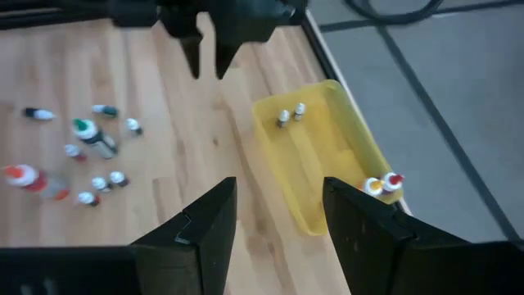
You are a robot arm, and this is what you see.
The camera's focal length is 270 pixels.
Q: Seen from the camera, does reaching the small bottle at (29, 179) from its left put the hand between the white cap at (284, 114) and the small bottle at (29, 179)?
A: no
Q: Suppose a check flags an error unless the small bottle at (29, 179) sits right of the gripper from the camera's view. Would the check pass?
A: no
